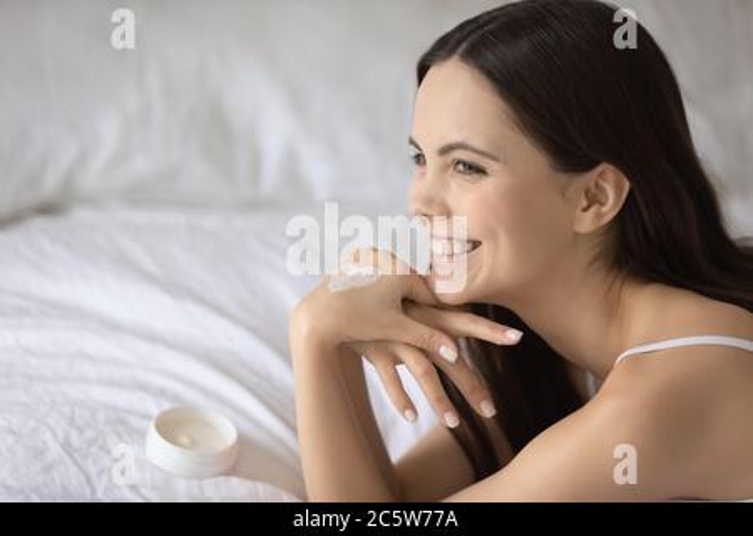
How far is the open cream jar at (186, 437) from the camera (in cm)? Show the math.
Edge pixels: (145, 441), (238, 441)
True span: about 6.7 cm
Span in the image = 238 - 145 = 93 px
Focal length: about 1980 px
Distance from the camera = focal length * true span / span in the image = 1980 * 6.7 / 93 = 142.6 cm
